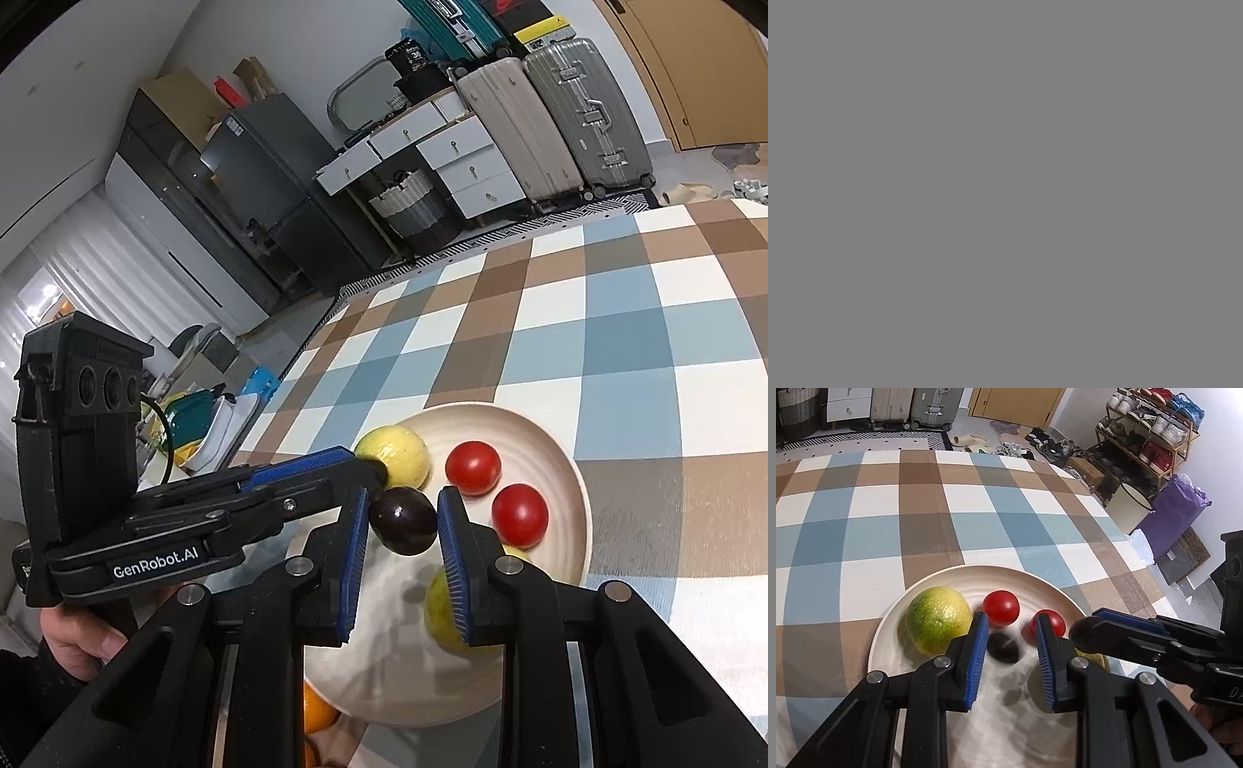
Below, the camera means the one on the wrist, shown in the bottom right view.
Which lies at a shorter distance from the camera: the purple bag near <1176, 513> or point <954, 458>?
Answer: That would be point <954, 458>.
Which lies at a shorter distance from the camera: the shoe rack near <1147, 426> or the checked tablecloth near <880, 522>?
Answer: That would be the checked tablecloth.
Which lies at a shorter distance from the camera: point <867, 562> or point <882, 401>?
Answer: That would be point <867, 562>.
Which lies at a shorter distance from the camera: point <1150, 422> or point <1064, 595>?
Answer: That would be point <1064, 595>.
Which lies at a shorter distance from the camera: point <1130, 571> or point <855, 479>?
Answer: That would be point <855, 479>.
